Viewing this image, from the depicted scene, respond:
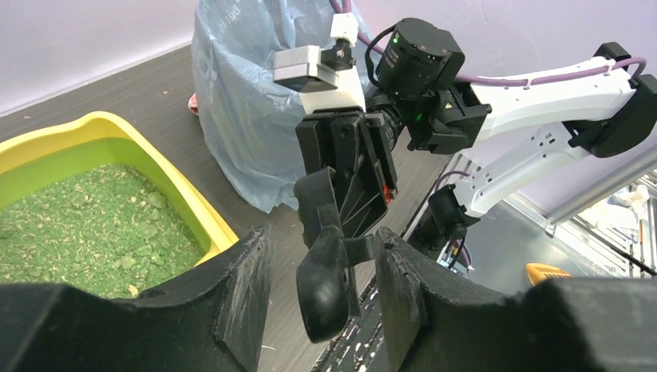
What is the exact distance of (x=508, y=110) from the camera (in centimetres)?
36.7

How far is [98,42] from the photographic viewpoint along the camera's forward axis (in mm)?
692

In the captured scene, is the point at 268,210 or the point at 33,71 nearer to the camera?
the point at 268,210

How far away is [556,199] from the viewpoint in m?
0.828

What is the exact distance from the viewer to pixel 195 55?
46.4cm

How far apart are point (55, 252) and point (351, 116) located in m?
0.485

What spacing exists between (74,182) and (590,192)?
41.03 inches

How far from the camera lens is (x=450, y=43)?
0.304 metres

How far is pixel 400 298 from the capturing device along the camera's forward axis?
89mm

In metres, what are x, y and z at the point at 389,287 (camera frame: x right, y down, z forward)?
(0.019, 0.032, 0.106)

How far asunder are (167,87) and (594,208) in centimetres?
116.4

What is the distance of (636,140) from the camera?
0.424 metres

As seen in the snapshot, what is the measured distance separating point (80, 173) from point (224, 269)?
605mm

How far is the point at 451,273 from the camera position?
86mm

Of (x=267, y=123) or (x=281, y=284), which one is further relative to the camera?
(x=281, y=284)

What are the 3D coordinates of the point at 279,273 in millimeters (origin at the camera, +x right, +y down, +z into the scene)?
(-85, 152, 582)

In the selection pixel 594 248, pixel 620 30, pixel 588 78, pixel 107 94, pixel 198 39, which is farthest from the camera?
pixel 594 248

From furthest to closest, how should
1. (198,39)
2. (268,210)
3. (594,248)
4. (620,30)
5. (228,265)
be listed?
(594,248) → (620,30) → (268,210) → (198,39) → (228,265)

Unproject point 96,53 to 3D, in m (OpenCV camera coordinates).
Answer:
(-0.488, -0.278, 0.702)

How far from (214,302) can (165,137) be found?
2.251 feet

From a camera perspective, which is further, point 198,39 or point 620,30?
point 620,30

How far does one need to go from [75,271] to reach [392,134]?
18.85 inches

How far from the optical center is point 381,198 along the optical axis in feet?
1.003
